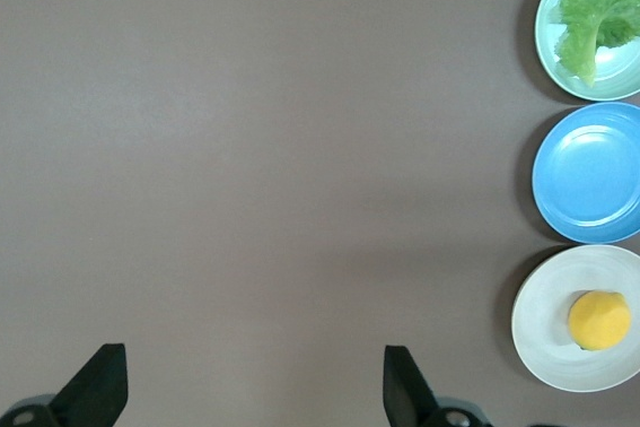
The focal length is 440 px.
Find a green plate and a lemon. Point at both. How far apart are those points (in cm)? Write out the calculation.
Green plate: pixel (620, 72), depth ≈ 60.1 cm
Lemon: pixel (598, 319), depth ≈ 60.5 cm
Gap across the image ≈ 34.3 cm
Depth gap = 60.5 - 60.1 = 0.4 cm
Straight-line distance = √(gap across the image² + depth gap²) = √(34.3² + 0.4²) = 34.3 cm
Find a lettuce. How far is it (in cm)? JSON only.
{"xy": [594, 0], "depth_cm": 58.0}
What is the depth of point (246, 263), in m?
0.647
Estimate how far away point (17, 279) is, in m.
0.652
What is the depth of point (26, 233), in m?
0.641
